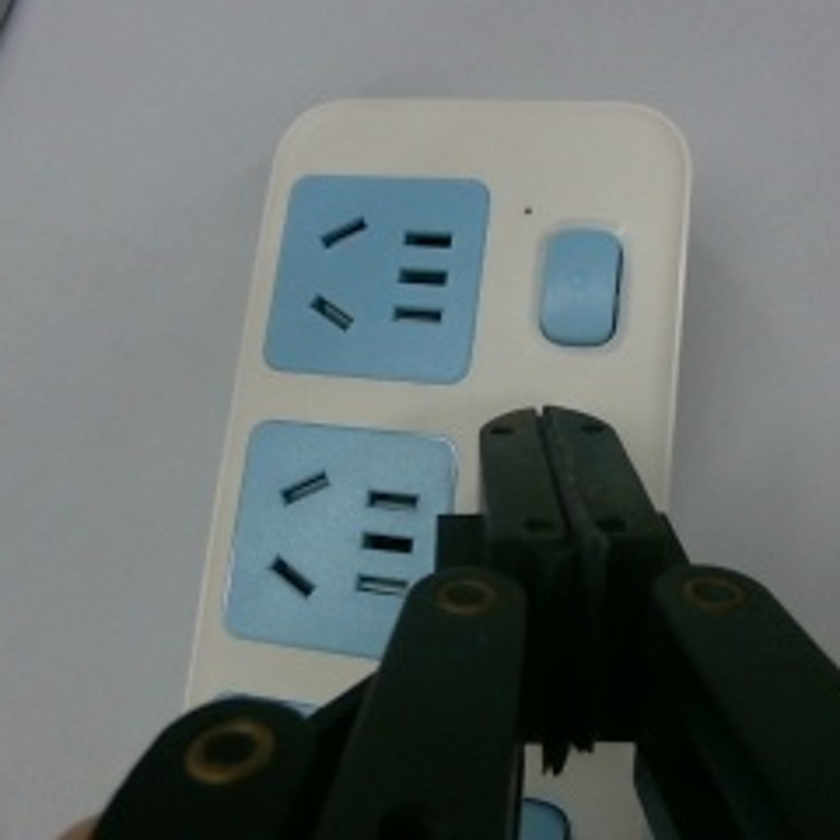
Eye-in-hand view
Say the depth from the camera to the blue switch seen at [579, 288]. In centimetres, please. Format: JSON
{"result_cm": 11.4}
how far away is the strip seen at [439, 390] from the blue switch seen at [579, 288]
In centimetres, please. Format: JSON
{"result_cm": 2.6}
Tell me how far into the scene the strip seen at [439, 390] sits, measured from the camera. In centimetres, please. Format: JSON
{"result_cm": 11.6}
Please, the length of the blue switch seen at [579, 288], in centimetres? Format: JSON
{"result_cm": 1.8}
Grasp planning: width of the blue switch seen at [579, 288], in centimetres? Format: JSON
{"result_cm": 1.1}
